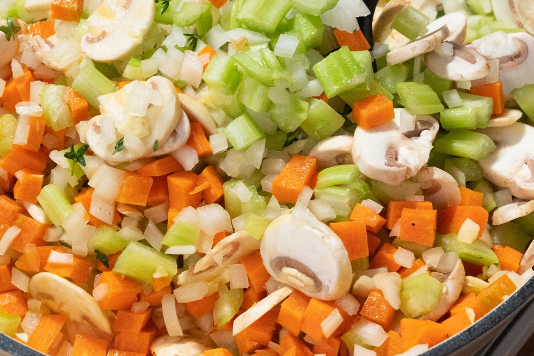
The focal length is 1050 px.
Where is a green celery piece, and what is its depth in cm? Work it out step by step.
Location: (143, 262)
Edge pixels: (115, 262), (177, 265)
Size in pixels = √((177 - 115)² + (265 - 262)²) = 62 px
True size ≈ 2.4 cm
Distance from the camera = focal length × true size / size in pixels = 1050 × 2.4 / 62 = 40.6 cm
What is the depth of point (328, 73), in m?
0.404
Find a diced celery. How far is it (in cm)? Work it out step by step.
Location: (465, 144)
Edge pixels: (434, 142), (495, 146)
Size in pixels = √((495 - 434)² + (146 - 142)²) = 61 px
True size ≈ 2.4 cm
Distance from the camera = focal length × true size / size in pixels = 1050 × 2.4 / 61 = 41.3 cm
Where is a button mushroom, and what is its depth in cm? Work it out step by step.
Location: (307, 257)
Edge pixels: (267, 227), (349, 288)
Size in pixels = √((349 - 267)² + (288 - 227)²) = 102 px
True size ≈ 3.7 cm
Distance from the camera = focal length × true size / size in pixels = 1050 × 3.7 / 102 = 38.1 cm
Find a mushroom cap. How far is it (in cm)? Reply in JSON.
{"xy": [523, 160], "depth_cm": 41.6}
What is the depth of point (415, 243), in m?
0.403
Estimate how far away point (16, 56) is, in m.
0.445
